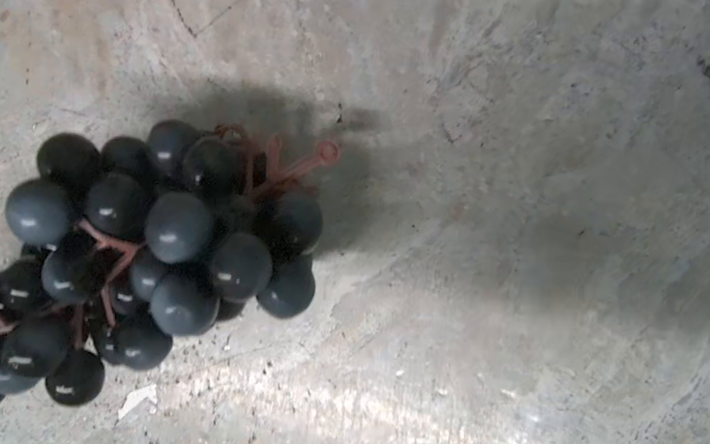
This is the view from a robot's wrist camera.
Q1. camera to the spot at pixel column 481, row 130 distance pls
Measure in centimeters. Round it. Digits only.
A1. 18

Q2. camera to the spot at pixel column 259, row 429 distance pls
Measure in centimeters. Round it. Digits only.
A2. 20

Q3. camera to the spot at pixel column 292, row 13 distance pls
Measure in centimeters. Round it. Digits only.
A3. 19

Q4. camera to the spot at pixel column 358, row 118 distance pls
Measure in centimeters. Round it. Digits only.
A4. 19

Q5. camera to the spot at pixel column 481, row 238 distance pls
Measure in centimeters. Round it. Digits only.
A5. 18

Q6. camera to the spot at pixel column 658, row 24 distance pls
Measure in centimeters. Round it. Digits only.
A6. 16

